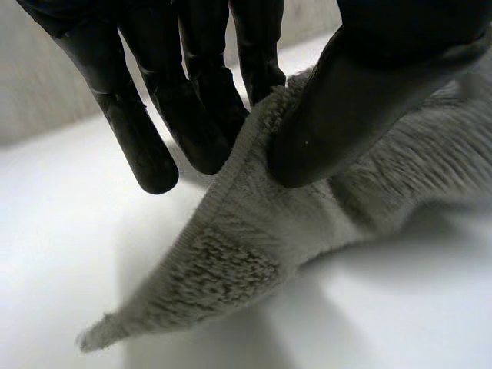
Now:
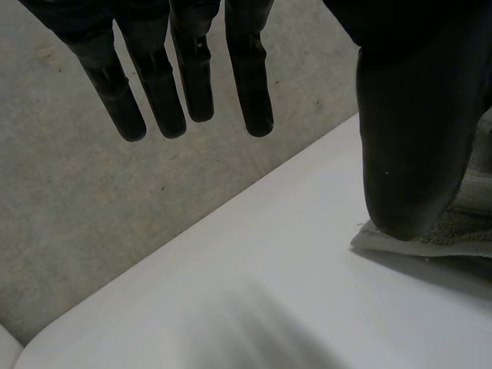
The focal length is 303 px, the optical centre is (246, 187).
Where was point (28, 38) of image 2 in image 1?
out of view
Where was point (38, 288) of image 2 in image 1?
out of view
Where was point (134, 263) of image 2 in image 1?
[73, 122]
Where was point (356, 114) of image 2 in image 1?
[332, 33]
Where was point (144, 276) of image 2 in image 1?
[79, 132]
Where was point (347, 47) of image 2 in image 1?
out of view
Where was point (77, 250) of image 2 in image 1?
[11, 92]
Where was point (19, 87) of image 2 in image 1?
out of view
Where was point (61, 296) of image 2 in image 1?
out of view
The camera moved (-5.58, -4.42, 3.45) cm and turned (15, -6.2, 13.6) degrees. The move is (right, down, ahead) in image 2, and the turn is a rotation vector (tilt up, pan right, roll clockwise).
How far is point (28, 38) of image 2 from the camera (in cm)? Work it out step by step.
Same point in image 1: out of view, so can't triangulate
Depth by eye ≈ 50.6 cm
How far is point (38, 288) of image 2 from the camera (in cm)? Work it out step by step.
Same point in image 1: out of view, so can't triangulate
Depth by eye ≈ 54.5 cm
